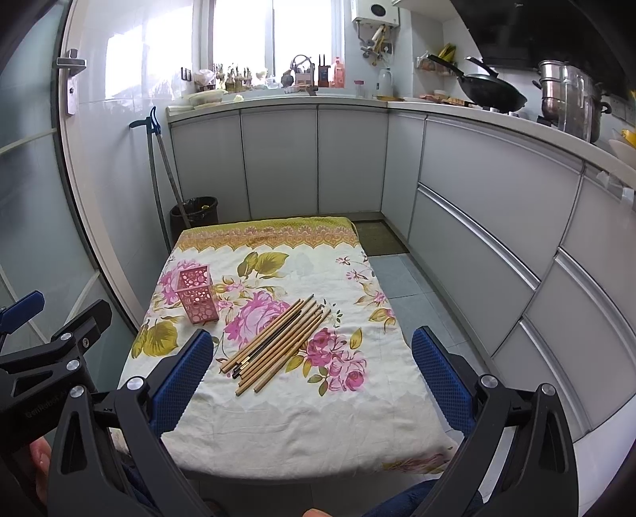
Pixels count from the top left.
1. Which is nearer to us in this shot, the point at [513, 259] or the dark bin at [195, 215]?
The point at [513, 259].
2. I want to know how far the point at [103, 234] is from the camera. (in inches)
About 17.9 inches.
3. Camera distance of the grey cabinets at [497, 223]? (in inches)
About 22.7 inches.
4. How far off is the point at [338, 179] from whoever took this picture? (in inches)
About 53.5 inches.
